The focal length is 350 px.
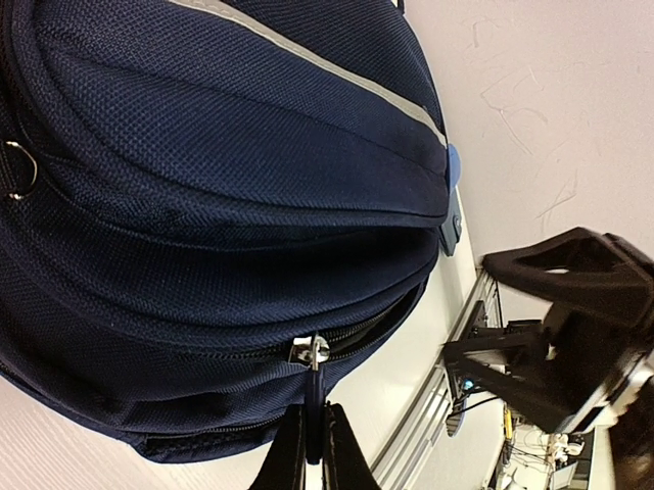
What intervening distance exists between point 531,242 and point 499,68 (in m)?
0.328

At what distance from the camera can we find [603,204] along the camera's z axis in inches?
18.66

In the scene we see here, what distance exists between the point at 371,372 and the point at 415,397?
4.80 inches

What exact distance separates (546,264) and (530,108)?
48.5cm

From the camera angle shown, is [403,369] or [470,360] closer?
[470,360]

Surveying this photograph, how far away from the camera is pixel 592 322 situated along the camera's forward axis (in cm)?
14.3

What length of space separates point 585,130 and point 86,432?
717mm

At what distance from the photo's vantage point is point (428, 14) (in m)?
0.523

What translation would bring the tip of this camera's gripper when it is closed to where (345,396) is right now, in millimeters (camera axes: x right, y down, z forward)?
(26, 97, 211)

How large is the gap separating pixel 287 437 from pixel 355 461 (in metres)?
0.018

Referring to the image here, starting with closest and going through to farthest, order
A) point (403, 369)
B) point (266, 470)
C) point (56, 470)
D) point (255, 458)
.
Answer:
point (266, 470) → point (56, 470) → point (255, 458) → point (403, 369)

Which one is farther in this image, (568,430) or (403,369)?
(403,369)

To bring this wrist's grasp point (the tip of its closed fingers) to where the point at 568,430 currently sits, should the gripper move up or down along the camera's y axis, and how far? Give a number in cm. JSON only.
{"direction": "down", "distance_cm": 5.6}

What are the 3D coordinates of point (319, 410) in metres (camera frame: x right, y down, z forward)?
(0.000, 0.046, 0.085)

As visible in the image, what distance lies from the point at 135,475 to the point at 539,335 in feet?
0.852

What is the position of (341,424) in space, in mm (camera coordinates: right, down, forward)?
(6, 47, 79)

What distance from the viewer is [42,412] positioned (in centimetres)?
12.3

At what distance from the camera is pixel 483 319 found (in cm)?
59.3

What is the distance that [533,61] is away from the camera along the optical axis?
457 millimetres

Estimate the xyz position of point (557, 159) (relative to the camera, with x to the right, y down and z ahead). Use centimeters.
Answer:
(41.8, -13.8, 50.0)

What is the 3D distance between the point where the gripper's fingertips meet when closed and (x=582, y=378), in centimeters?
14.7

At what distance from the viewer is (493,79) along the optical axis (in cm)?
51.2

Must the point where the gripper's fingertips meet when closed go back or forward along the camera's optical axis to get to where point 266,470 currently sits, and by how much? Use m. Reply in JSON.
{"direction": "back", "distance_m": 0.033}

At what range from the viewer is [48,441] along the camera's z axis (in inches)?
4.78

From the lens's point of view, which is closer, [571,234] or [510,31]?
[571,234]

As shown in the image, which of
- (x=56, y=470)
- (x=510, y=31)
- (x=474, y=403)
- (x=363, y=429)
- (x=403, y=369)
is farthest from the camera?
(x=474, y=403)

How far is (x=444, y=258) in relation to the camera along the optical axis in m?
0.511
